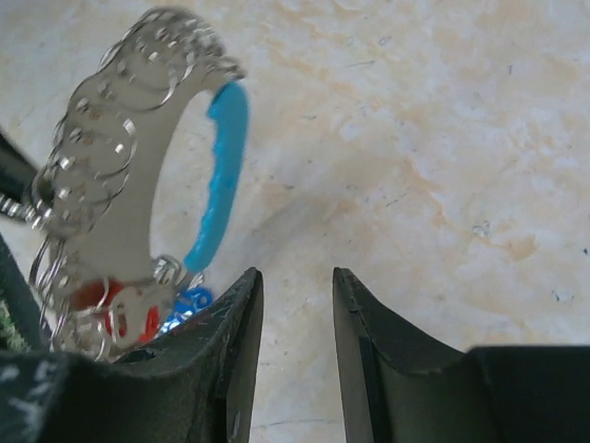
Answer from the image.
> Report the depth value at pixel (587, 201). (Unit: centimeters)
25.1 centimeters
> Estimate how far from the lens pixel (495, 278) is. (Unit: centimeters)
24.8 centimeters
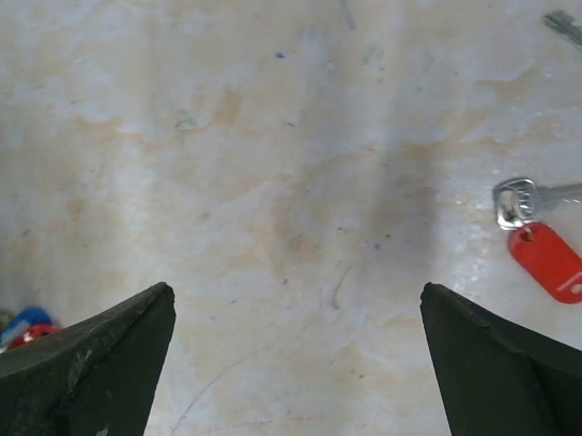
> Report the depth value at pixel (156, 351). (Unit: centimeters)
13.1 centimeters
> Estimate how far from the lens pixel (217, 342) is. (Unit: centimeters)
24.8 centimeters
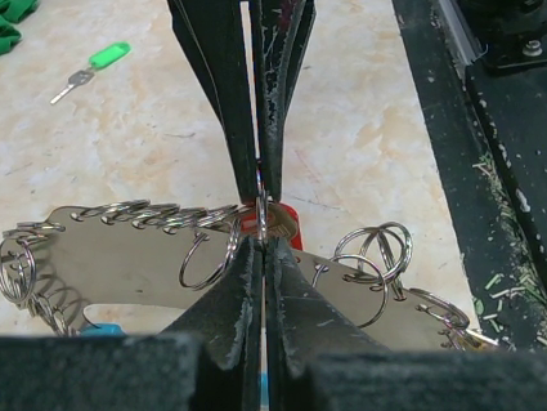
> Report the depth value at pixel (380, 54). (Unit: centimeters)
43.0 centimeters
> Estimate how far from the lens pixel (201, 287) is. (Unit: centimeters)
16.4 centimeters
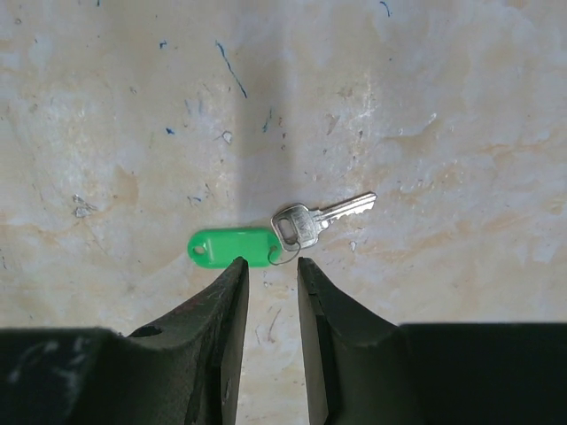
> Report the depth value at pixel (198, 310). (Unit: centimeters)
8.7 centimeters
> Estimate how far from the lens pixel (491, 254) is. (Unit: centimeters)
18.6 centimeters
